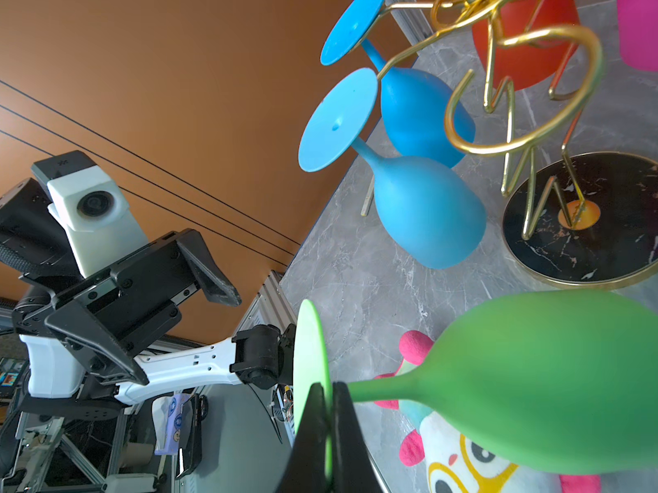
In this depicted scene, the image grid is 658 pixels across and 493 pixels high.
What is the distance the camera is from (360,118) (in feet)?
0.55

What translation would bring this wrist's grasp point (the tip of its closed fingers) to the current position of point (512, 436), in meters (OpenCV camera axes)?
(0.076, 0.025, 0.020)

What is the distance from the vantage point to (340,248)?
0.63 meters

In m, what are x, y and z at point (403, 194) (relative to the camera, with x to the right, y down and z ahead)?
(0.060, -0.039, 0.221)

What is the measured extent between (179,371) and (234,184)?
398 millimetres

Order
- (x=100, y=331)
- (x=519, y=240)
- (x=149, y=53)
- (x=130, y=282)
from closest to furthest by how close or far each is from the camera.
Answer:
(x=100, y=331), (x=130, y=282), (x=519, y=240), (x=149, y=53)

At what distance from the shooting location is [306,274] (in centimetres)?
68.6

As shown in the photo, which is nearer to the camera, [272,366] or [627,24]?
[627,24]

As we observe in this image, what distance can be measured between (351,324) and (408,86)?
381mm

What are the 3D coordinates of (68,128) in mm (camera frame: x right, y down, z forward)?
(-482, -205, 505)

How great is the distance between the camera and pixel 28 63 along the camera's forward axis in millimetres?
452

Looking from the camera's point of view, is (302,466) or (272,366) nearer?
(302,466)

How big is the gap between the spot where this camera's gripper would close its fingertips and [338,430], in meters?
0.02

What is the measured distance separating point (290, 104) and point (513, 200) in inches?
20.41

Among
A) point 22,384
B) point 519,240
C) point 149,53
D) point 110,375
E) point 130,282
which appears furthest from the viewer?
point 149,53

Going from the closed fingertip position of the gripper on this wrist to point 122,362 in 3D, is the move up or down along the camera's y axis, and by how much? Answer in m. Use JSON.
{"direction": "down", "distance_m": 0.019}

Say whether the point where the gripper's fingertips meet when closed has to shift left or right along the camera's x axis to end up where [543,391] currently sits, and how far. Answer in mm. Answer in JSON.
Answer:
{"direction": "right", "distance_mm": 87}

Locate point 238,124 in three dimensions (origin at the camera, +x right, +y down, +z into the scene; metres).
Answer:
(-0.207, -0.262, 0.626)

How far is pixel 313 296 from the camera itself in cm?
62.9

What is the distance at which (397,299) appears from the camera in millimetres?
467

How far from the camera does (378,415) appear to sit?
1.368ft

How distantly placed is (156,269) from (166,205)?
18.40 inches

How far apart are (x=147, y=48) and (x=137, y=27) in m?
0.03

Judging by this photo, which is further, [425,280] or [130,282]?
[425,280]

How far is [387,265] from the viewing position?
0.51 meters

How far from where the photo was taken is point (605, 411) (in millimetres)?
110

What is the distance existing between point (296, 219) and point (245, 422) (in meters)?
0.48
